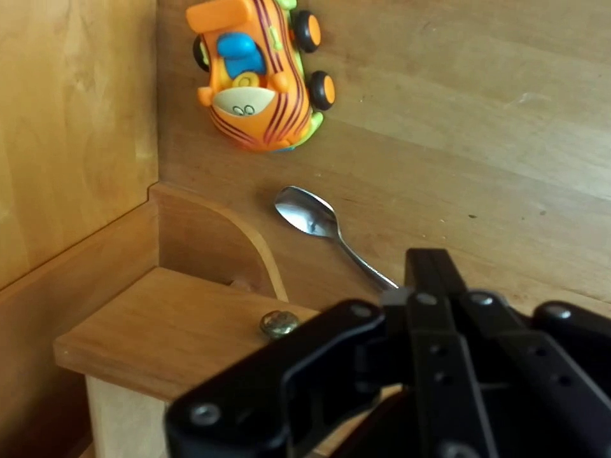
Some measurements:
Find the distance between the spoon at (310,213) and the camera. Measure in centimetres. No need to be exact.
That's 42 cm.
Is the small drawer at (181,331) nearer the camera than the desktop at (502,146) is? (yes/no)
yes
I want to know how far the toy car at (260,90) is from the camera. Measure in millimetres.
About 327 mm from the camera.
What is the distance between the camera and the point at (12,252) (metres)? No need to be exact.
0.34 m.
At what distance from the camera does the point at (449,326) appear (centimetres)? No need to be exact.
The camera is 11 cm from the point at (449,326).
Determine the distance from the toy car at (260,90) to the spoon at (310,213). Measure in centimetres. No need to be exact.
13 cm
